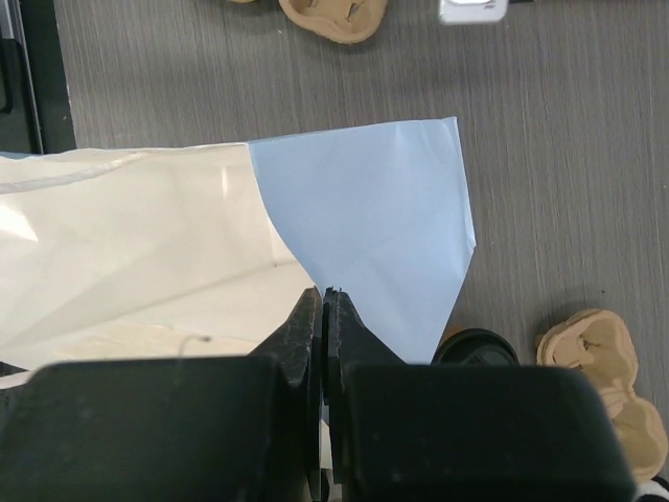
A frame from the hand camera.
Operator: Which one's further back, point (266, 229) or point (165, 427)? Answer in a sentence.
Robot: Point (266, 229) is more distant.
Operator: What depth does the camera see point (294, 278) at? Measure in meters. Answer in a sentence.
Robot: It's roughly 0.285 m from the lens.
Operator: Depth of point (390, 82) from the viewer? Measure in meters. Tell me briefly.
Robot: 0.449 m, roughly.
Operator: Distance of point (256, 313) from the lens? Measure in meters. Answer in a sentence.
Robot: It's 0.282 m away.
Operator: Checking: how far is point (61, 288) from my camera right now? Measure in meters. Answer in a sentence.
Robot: Point (61, 288) sits about 0.266 m away.
